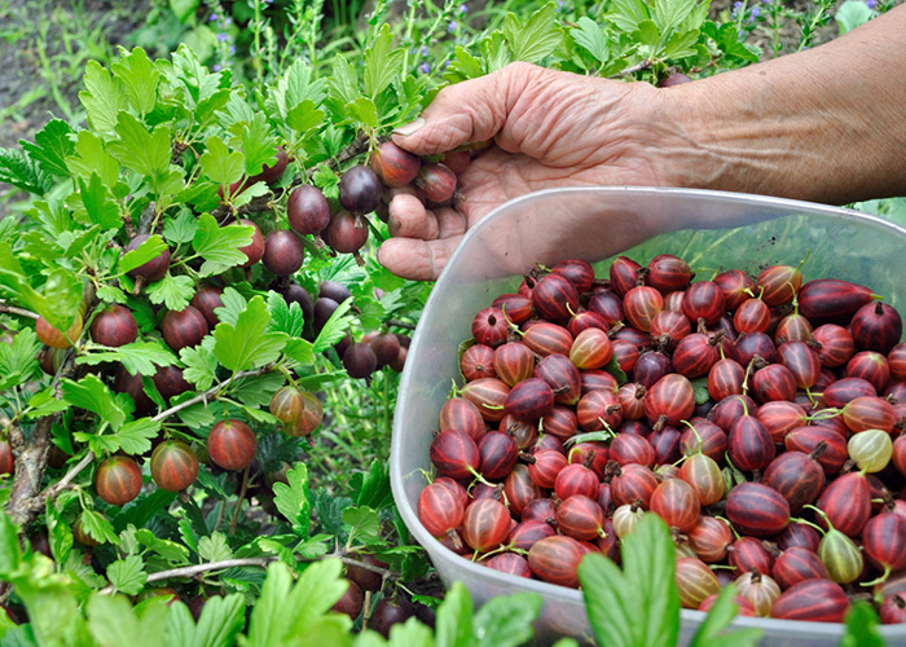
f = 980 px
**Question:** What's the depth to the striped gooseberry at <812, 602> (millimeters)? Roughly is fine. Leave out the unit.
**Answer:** 294

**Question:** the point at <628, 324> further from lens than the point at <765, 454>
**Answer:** yes

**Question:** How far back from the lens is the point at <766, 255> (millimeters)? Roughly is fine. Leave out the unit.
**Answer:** 428

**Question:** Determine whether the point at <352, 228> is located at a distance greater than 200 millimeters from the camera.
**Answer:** yes

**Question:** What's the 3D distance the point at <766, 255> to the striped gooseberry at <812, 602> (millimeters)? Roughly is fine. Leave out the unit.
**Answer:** 177

